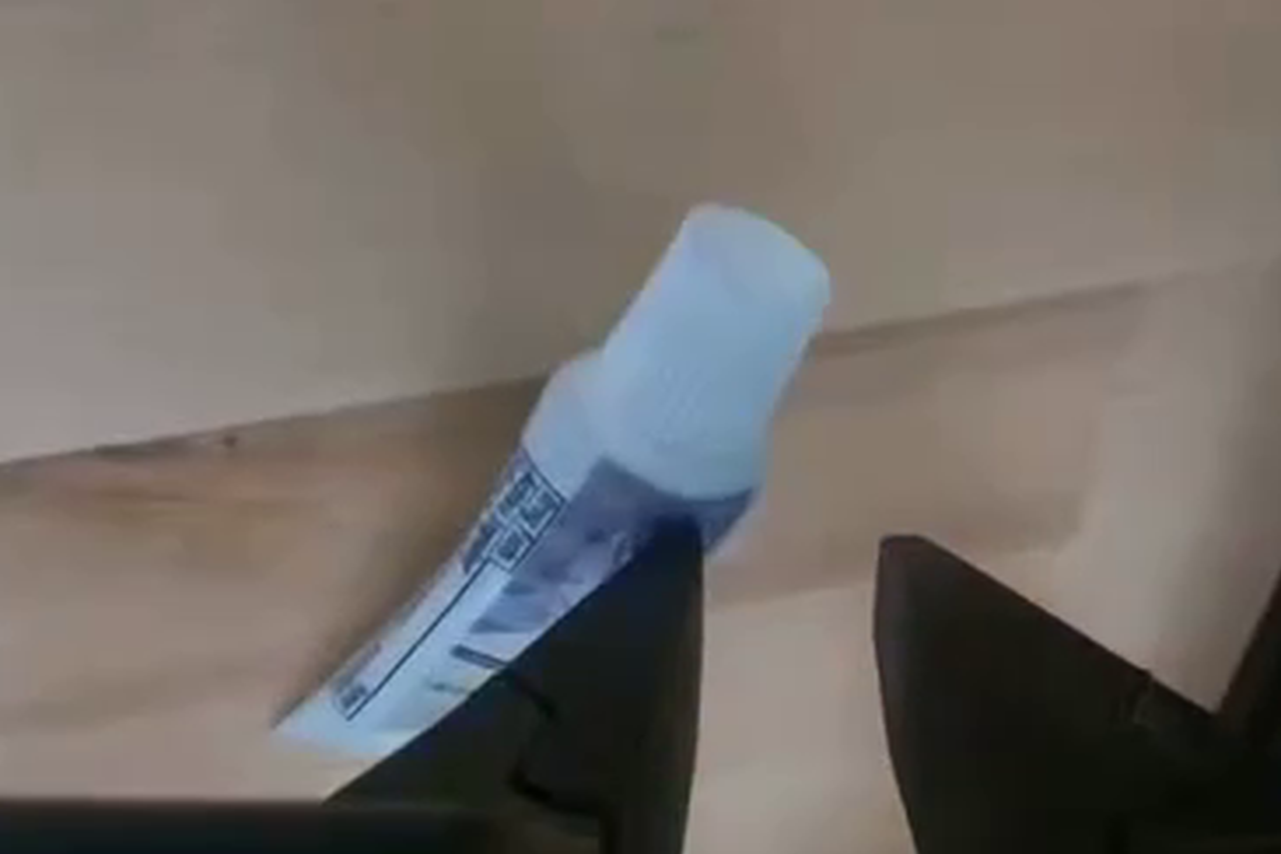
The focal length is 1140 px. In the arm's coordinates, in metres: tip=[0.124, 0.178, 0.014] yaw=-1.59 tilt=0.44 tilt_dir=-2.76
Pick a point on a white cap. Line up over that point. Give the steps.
White cap: at (719, 323)
Going straight down, the gripper lands at: (745, 362)
Gap right in the picture ≈ -0.005 m
Gap up in the picture ≈ 0.016 m
Picture right, in the arm's axes = (cos(yaw), sin(yaw)) = (cos(-1.59), sin(-1.59)) = (-0.019, -1.000)
Picture up, in the arm's axes = (-sin(yaw), cos(yaw)) = (1.000, -0.019)
Move = gap right * picture right + gap up * picture up = -0.005 * (-0.019, -1.000) + 0.016 * (1.000, -0.019) = (0.016, 0.005) m
Target = tip + move = (0.124, 0.178) + (0.016, 0.005) = (0.140, 0.183) m
Distance to move = sqrt(0.016^2 + 0.005^2) = 0.017 m
Lined up already (within 0.02 m)? 0.017 < 0.02, so yes
